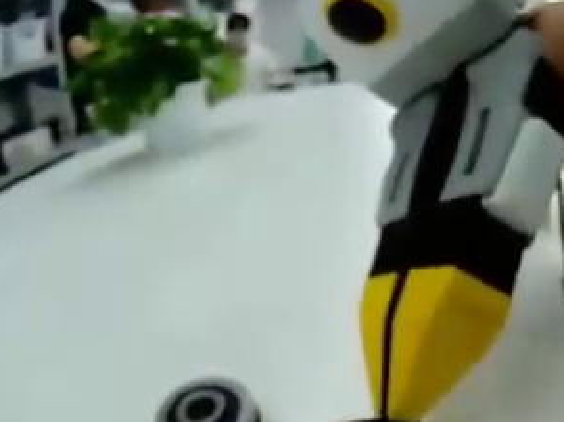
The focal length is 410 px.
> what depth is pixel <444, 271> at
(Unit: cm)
About 10.1 centimetres from the camera.
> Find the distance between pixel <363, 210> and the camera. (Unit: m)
Estimated at 0.350 metres.
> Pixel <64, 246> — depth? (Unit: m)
Close to 0.412 metres.
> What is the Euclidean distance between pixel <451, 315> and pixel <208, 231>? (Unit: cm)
It's about 29.1 centimetres.
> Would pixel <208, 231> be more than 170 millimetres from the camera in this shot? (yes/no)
Yes.
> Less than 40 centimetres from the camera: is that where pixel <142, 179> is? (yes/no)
No.
